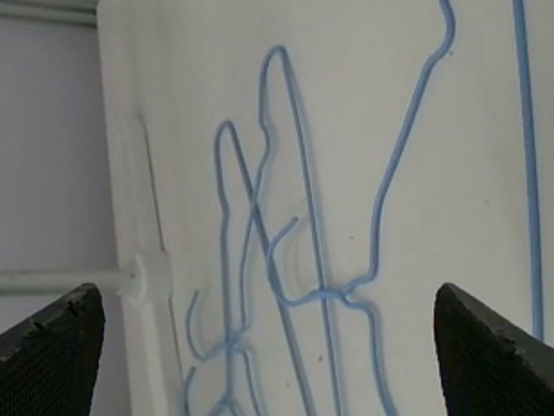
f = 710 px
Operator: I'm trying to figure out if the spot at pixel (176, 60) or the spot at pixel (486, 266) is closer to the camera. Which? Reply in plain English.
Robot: Closer: the spot at pixel (486, 266)
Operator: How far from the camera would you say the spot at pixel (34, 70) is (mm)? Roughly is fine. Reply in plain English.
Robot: Depth: 938mm.
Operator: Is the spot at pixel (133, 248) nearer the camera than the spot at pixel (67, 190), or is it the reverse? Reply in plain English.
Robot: The spot at pixel (133, 248) is closer.
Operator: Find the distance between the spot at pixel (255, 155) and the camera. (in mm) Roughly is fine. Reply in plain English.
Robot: It's about 535mm away.
